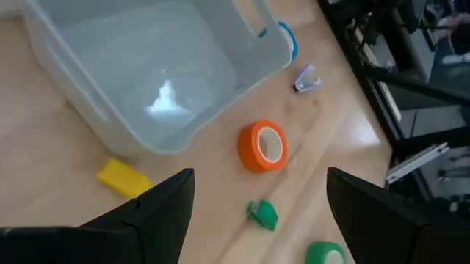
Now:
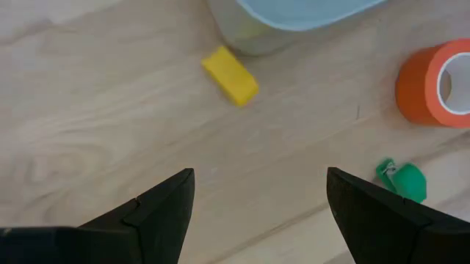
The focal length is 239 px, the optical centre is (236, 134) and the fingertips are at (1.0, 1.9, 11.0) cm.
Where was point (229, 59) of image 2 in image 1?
[121, 167]
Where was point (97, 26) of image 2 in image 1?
out of view
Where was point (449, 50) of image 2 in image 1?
[258, 126]
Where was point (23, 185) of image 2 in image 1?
out of view
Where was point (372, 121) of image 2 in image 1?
[232, 179]
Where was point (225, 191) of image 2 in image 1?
out of view
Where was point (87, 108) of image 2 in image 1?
out of view
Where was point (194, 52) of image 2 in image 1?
[85, 167]
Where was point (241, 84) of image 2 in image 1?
[138, 184]
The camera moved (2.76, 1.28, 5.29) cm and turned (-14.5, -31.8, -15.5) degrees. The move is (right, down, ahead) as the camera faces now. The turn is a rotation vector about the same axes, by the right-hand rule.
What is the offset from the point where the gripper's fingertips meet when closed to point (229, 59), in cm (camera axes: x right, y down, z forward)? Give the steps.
Same point in image 1: (121, 167)
Lens distortion: small
Corrected for the turn = (121, 167) rotated by (14.5, 31.8, 15.5) degrees = (264, 93)
Shift in x = 264 - 229 = 35 px
Pixels from centre = 264 - 236 = 28 px
Depth = (focal length × move right - pixels from centre × move ahead) / shift = (239 × 2.76 - 28 × 5.29) / 35 = (659.64 - 148.12) / 35 = 511.52 / 35 = 14.6 cm
Right of the camera = (x - centre x) × depth / focal length = (229 - 236) × 14.6 / 239 = -0.4 cm
Down from the camera = (y - centre y) × depth / focal length = (59 - 134) × 14.6 / 239 = -4.6 cm
From the fingertips = (right, down, depth) - fingertips = (-0.4, -4.6, 14.6) - (1.0, 1.9, 11.0) = (-1.4, -6.5, 3.6) cm
Between the fingers? no
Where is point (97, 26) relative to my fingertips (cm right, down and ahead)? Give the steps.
Same point in image 1: out of view, so can't triangulate
Depth ≈ 15.1 cm
Right of the camera ≈ -9.0 cm
Down from the camera ≈ -7.0 cm
From the fingertips = (right, down, depth) - fingertips = (-9.0, -7.0, 15.1) - (1.0, 1.9, 11.0) = (-10.0, -8.9, 4.1) cm
Between the fingers? no
